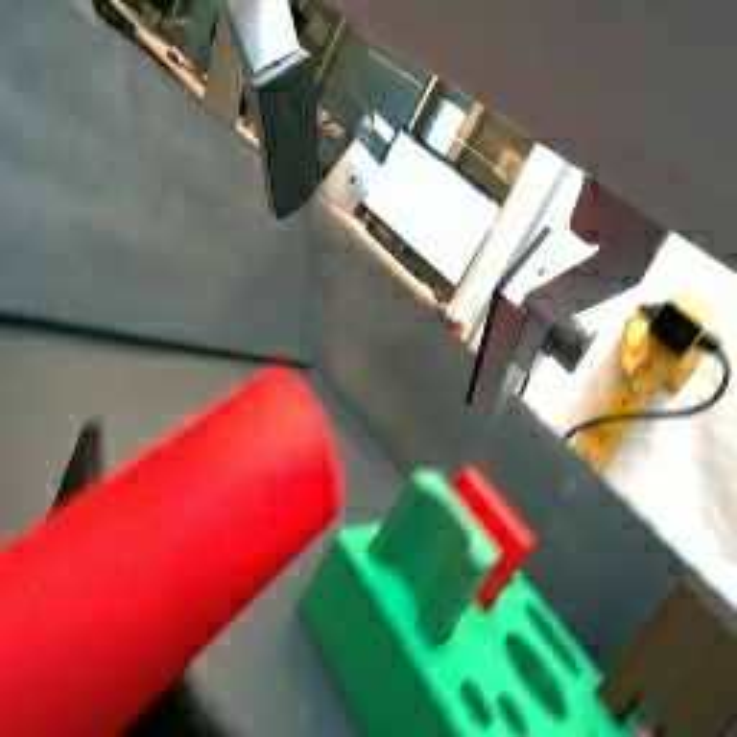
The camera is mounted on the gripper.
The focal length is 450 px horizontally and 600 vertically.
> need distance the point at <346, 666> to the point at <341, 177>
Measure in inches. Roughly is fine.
Roughly 75 in.
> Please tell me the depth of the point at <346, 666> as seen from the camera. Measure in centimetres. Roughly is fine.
Roughly 27 cm.
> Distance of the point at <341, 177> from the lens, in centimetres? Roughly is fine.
Estimated at 201 cm.
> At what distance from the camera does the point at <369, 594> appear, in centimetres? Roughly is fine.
Estimated at 27 cm.
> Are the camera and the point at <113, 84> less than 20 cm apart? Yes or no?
no
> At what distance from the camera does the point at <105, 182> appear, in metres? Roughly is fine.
About 0.37 m.
